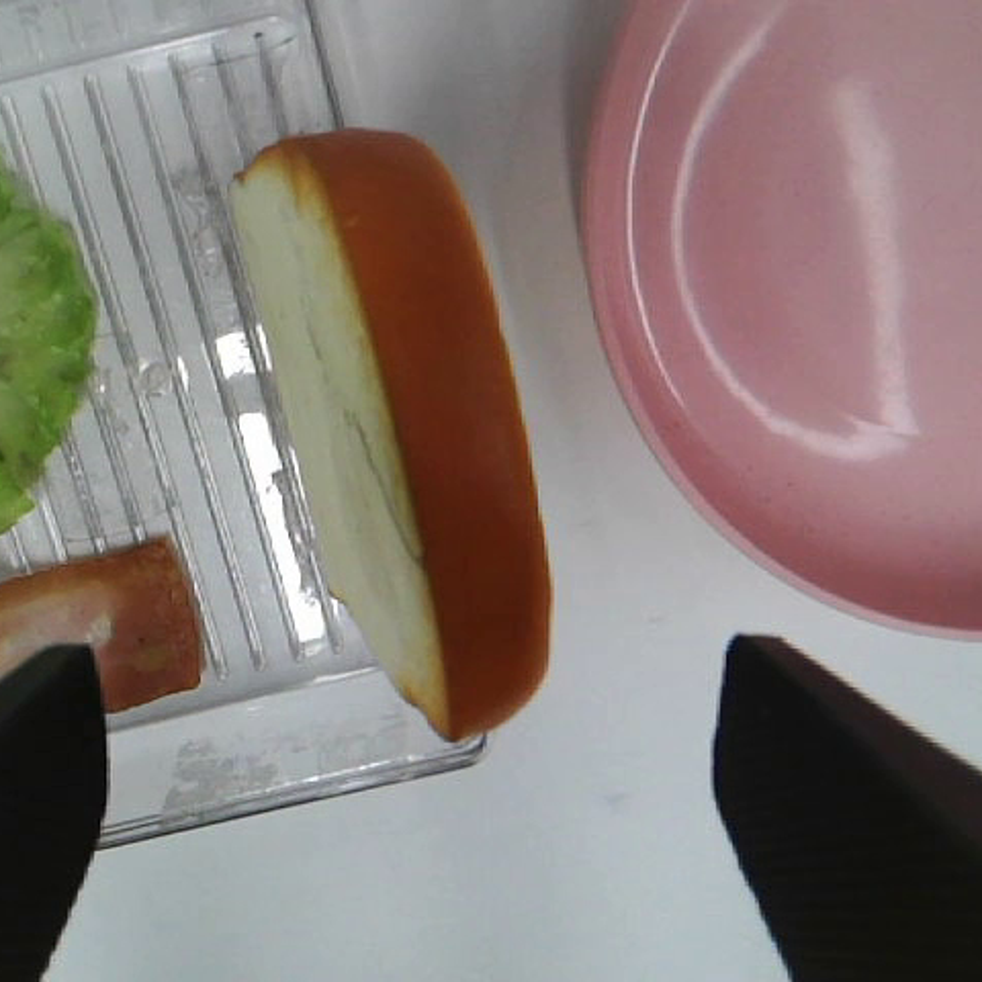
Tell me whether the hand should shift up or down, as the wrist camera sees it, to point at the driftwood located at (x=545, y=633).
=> This photo doesn't show any driftwood.
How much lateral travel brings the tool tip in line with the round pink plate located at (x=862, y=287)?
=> Taken left-right from the claw, the round pink plate located at (x=862, y=287) is located 118 millimetres to the right.
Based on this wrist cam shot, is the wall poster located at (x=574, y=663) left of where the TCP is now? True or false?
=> I'd need a view that shows the wall poster, and this one doesn't.
